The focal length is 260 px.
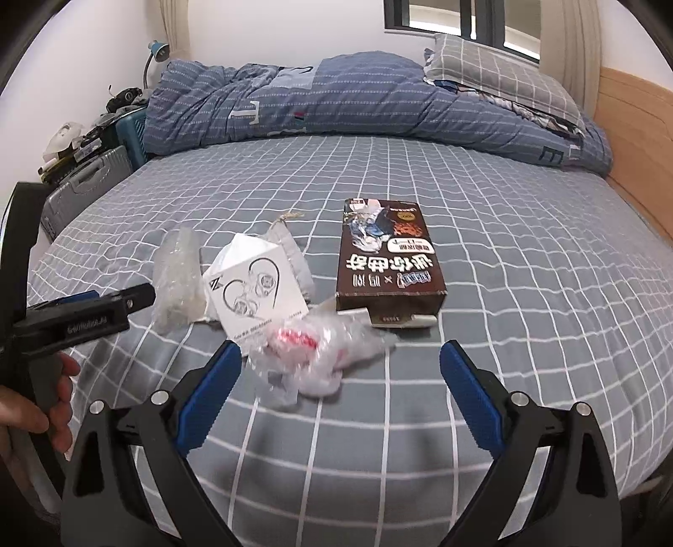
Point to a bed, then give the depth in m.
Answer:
[505, 260], 0.292 m

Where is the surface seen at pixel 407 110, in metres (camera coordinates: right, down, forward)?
(0.201, -0.505, 0.668)

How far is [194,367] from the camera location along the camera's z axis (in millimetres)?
199

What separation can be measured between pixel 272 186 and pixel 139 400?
16.91 inches

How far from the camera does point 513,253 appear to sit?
305 mm

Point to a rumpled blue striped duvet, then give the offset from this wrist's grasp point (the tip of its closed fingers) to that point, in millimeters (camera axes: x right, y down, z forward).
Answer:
[337,102], offset (-18, -571, 547)

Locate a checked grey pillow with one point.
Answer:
[497,71]

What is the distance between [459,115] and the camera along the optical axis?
644 mm

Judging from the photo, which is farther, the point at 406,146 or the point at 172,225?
the point at 406,146

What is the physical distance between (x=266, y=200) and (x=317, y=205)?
0.096 metres

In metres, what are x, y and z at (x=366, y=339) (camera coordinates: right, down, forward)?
(0.018, 0.048, 0.189)

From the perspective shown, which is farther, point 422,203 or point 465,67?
point 465,67

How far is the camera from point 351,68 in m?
0.658

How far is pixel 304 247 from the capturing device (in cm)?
31.9

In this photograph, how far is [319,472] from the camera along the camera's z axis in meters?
0.134

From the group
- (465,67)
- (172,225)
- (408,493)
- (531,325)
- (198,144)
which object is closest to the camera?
(408,493)

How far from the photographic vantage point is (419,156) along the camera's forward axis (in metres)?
0.622

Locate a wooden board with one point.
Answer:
(631,126)

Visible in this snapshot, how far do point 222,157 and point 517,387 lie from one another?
0.860 meters

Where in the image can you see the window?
[459, 17]

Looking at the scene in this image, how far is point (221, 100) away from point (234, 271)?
0.910 metres

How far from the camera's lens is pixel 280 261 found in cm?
20.5
